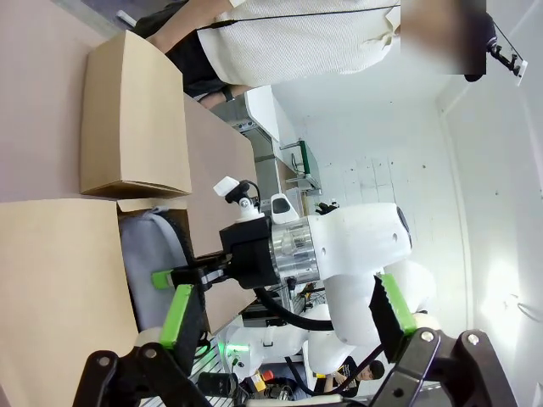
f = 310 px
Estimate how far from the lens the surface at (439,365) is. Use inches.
3.3 in
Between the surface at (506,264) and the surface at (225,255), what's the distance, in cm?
262.9 cm
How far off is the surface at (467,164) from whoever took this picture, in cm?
262.4 cm
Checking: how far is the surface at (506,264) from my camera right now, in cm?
201.2 cm
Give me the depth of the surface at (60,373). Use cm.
20.8 cm
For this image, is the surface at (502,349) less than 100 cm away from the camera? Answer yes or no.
No
